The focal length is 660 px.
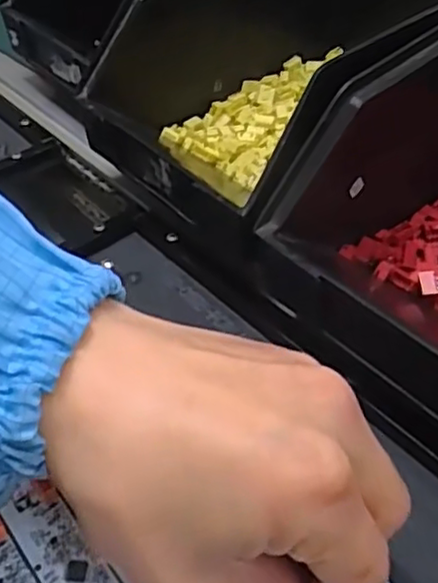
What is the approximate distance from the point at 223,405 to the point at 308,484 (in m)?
0.029

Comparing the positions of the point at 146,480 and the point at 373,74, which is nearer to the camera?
the point at 146,480

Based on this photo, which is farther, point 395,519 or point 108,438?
point 395,519

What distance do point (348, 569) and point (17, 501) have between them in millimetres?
138

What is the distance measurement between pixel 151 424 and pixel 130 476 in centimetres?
1.4

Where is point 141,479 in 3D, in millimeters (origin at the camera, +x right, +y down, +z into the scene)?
(-20, 47, 174)

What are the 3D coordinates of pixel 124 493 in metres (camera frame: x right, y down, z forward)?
(-0.024, 0.051, 0.175)

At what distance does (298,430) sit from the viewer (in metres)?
0.171

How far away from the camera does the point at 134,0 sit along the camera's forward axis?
0.353 meters

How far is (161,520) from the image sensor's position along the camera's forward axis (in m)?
0.173

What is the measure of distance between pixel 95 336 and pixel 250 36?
0.314 m

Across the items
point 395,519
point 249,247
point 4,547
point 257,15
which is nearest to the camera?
point 395,519

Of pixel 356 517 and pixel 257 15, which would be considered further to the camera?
pixel 257 15

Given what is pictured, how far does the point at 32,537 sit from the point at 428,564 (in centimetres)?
14.2

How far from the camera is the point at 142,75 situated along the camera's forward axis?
400 millimetres

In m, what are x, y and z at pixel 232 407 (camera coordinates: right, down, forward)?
(0.003, 0.030, 0.178)

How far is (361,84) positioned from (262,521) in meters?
0.176

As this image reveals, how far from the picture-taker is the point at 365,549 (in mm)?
179

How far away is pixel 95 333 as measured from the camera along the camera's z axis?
7.40 inches

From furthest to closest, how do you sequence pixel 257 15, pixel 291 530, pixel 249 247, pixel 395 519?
pixel 257 15
pixel 249 247
pixel 395 519
pixel 291 530

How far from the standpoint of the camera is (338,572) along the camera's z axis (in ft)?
0.595

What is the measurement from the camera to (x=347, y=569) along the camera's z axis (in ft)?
0.592

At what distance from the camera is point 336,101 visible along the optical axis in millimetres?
261
